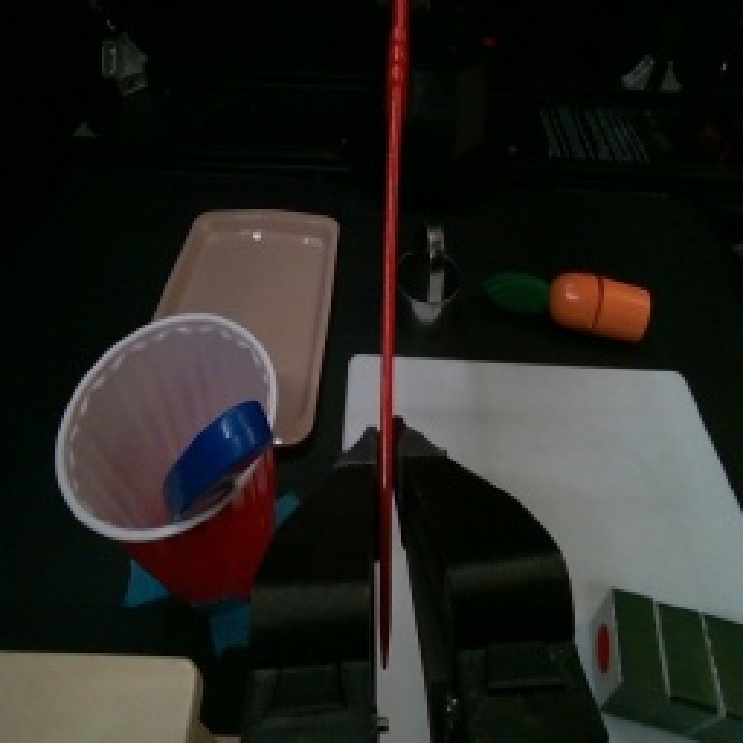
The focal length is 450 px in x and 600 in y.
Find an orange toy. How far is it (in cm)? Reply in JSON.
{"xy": [602, 306], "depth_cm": 32.7}
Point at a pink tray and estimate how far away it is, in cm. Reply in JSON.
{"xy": [251, 277], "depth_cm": 37.6}
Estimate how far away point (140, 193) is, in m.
0.47
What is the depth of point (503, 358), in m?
0.34
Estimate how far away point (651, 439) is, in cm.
29.9
